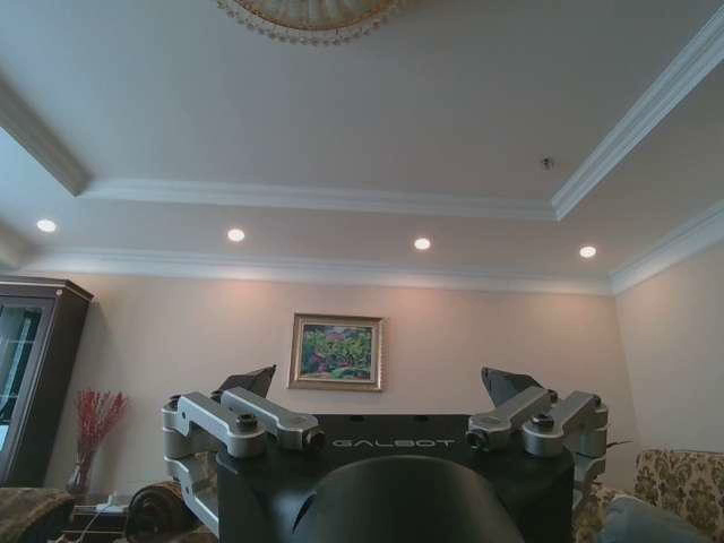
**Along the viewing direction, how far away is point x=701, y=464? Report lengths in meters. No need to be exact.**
2.05 m

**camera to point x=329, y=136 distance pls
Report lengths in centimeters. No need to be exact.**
250 cm

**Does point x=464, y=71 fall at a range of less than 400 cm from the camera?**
yep

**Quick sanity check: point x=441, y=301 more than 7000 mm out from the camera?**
nope

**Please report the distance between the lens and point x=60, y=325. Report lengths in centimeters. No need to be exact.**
325 cm

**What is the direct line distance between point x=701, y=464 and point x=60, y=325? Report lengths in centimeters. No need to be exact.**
404 cm

